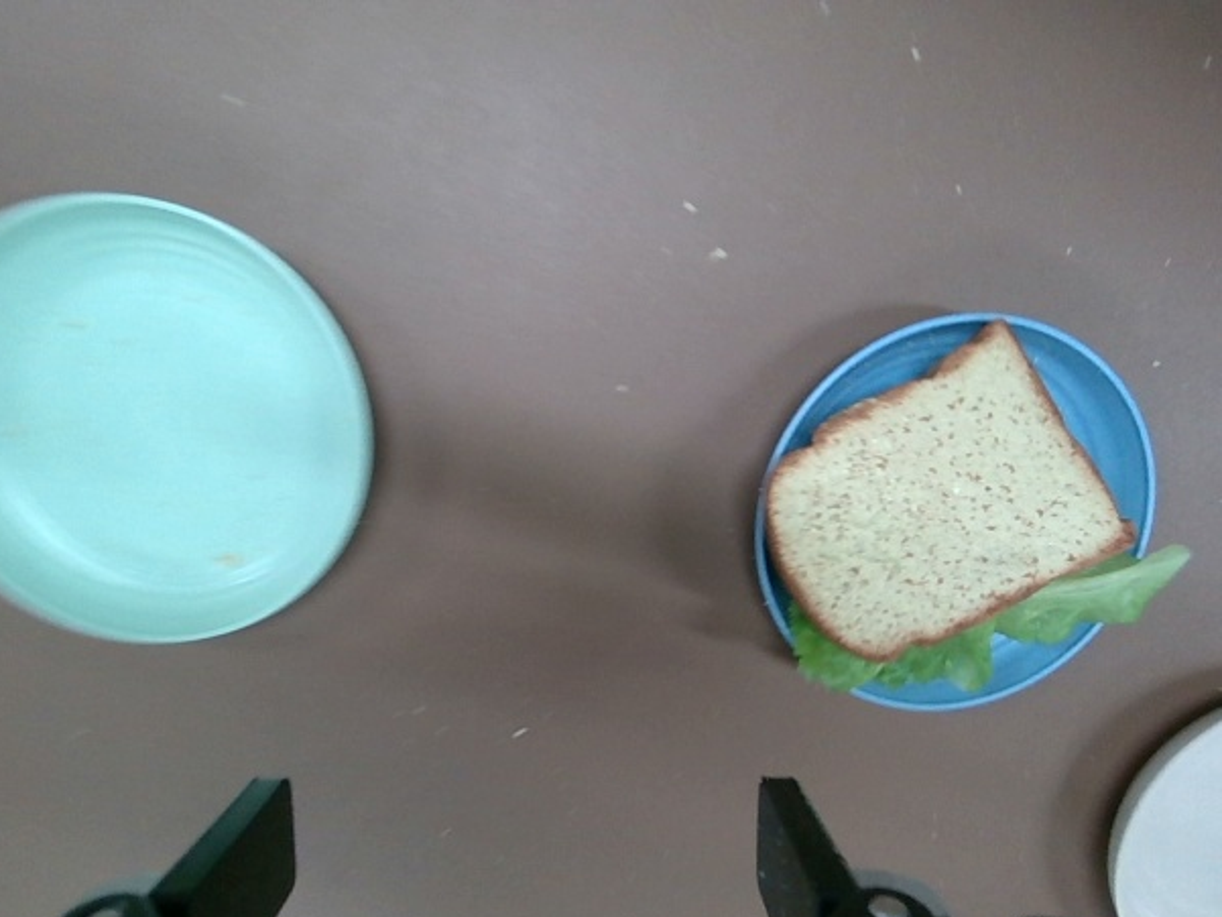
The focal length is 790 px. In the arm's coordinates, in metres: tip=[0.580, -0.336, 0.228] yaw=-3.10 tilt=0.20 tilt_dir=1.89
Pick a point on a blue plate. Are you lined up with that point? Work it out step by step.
Blue plate: at (149, 417)
Spot straight below the gripper: (530, 498)
Error right in the image: about -0.173 m
Error up in the image: about 0.045 m
Image right, in the arm's axes = (cos(yaw), sin(yaw)) = (cos(-3.10), sin(-3.10)) = (-0.999, -0.042)
Image up, in the arm's axes = (-sin(yaw), cos(yaw)) = (0.042, -0.999)
Move = error right * image right + error up * image up = -0.173 * (-0.999, -0.042) + 0.045 * (0.042, -0.999) = (0.175, -0.038) m
New position = tip + move = (0.580, -0.336) + (0.175, -0.038) = (0.755, -0.374) m
Length of the move = sqrt(0.175^2 + (-0.038)^2) = 0.179 m
Lined up (within 0.02 m)? 0.179 >= 0.02, so no
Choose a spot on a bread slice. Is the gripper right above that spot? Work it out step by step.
Bread slice: at (934, 503)
Spot straight below the gripper: (530, 498)
Error right in the image: about 0.173 m
Error up in the image: about 0.006 m
Image right, in the arm's axes = (cos(yaw), sin(yaw)) = (cos(-3.10), sin(-3.10)) = (-0.999, -0.042)
Image up, in the arm's axes = (-sin(yaw), cos(yaw)) = (0.042, -0.999)
Move = error right * image right + error up * image up = 0.173 * (-0.999, -0.042) + 0.006 * (0.042, -0.999) = (-0.173, -0.013) m
New position = tip + move = (0.580, -0.336) + (-0.173, -0.013) = (0.407, -0.349) m
Length of the move = sqrt((-0.173)^2 + (-0.013)^2) = 0.173 m
Lined up (within 0.02 m)? 0.173 >= 0.02, so no
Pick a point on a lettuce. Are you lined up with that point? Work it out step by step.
Lettuce: at (1115, 590)
Spot straight below the gripper: (530, 498)
Error right in the image: about 0.259 m
Error up in the image: about -0.037 m
Image right, in the arm's axes = (cos(yaw), sin(yaw)) = (cos(-3.10), sin(-3.10)) = (-0.999, -0.042)
Image up, in the arm's axes = (-sin(yaw), cos(yaw)) = (0.042, -0.999)
Move = error right * image right + error up * image up = 0.259 * (-0.999, -0.042) + (-0.037) * (0.042, -0.999) = (-0.260, 0.026) m
New position = tip + move = (0.580, -0.336) + (-0.260, 0.026) = (0.320, -0.310) m
Length of the move = sqrt((-0.260)^2 + 0.026^2) = 0.261 m
Lined up (within 0.02 m)? 0.261 >= 0.02, so no
